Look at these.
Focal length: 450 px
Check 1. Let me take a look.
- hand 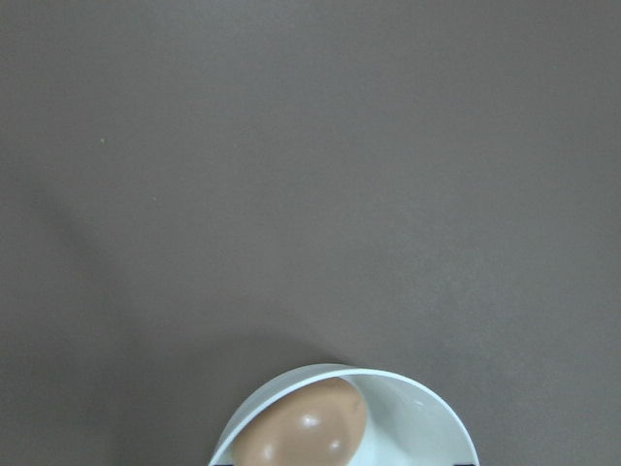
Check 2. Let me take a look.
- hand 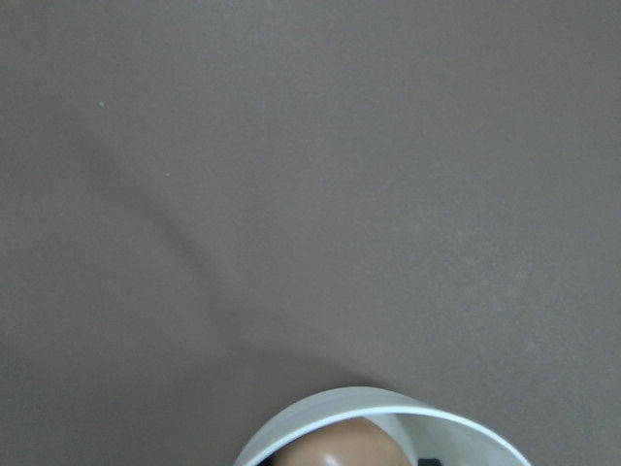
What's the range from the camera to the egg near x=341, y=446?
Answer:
141 mm.
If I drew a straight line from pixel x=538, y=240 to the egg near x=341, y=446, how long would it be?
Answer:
118 mm.
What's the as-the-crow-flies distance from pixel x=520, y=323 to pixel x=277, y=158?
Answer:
123 mm.
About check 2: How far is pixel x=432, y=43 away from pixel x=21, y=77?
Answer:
150 mm.
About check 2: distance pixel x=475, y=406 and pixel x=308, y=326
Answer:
80 mm.
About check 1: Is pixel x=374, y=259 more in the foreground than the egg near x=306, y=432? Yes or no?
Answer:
No.
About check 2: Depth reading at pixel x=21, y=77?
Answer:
153 mm.
